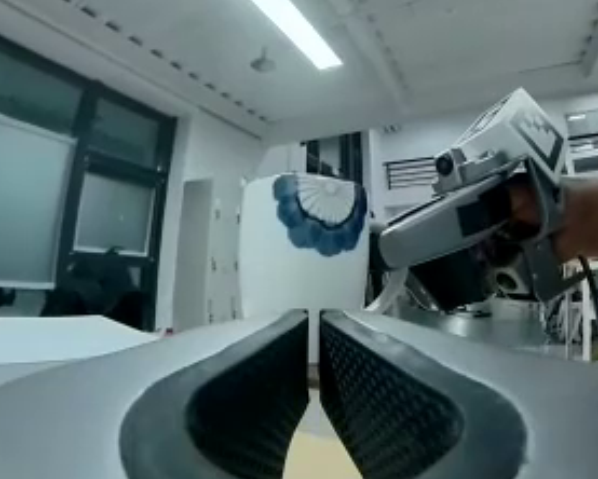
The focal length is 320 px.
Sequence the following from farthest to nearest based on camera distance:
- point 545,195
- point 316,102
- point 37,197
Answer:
point 316,102
point 37,197
point 545,195

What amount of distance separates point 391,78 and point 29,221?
3.368 m

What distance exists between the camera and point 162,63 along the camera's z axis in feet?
8.848

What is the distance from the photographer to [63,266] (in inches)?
96.85

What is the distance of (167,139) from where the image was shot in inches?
128.74

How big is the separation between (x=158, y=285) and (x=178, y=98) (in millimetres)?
1890

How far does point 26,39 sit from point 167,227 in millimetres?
2113

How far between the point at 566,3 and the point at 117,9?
11.635 feet

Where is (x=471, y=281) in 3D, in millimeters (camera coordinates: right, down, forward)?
(134, 38, 243)

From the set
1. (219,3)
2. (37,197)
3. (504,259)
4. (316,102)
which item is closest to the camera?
(504,259)

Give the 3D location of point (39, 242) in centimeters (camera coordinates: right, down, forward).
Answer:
(-211.7, 13.5, 235.2)

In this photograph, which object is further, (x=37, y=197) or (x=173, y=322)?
(x=173, y=322)

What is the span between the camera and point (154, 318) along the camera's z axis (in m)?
3.203

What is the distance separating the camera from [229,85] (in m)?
3.209

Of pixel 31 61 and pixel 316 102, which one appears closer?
pixel 31 61

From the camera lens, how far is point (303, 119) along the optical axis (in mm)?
3914

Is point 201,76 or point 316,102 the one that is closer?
point 201,76

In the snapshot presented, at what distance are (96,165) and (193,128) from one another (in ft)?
3.455

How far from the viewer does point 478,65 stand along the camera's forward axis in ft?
8.417

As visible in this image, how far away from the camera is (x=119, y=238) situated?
2934 millimetres

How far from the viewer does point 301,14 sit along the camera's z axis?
5.240ft

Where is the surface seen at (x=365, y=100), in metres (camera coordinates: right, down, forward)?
(0.781, -1.588, 3.462)

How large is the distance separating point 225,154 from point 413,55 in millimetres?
2321
